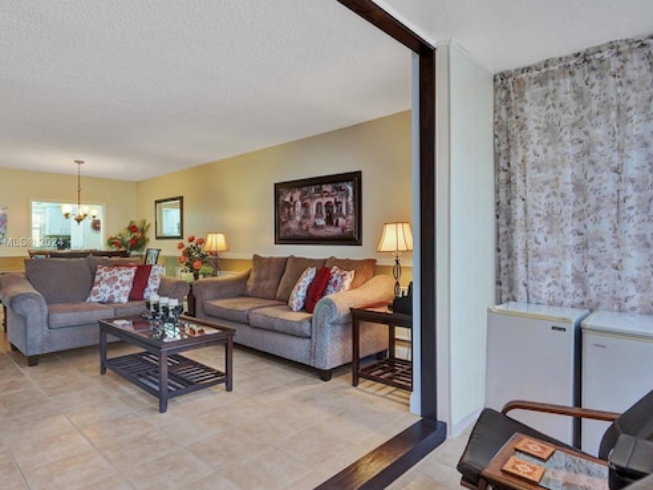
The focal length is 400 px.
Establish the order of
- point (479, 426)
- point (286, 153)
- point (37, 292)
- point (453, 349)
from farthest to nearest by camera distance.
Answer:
point (286, 153), point (37, 292), point (453, 349), point (479, 426)

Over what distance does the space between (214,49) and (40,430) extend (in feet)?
8.70

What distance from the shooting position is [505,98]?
2987 mm

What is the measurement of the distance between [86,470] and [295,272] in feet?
8.77

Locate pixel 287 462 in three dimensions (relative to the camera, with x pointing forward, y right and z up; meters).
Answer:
(2.16, -0.21, -1.16)

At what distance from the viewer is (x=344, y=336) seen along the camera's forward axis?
3.47 meters

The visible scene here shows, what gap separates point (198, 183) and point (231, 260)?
1.53 meters

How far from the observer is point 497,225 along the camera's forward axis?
304 centimetres

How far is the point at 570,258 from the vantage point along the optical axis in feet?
8.99

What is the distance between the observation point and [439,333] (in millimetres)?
2538

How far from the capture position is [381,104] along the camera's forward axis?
3.71 m

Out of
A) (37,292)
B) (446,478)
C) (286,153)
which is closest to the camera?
(446,478)

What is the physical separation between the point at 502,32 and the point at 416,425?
2.43 metres

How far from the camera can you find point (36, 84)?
10.5 feet

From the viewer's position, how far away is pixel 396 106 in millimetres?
3783

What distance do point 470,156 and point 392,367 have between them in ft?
6.23

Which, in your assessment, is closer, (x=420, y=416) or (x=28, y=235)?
(x=420, y=416)

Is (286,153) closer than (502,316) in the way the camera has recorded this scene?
No

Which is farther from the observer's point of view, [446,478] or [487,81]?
[487,81]

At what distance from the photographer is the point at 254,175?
556 centimetres

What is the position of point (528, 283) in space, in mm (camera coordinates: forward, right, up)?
(2881, 1421, -270)

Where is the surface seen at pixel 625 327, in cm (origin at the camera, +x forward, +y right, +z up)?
(221, 160, -44)

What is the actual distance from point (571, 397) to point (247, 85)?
3.13 m
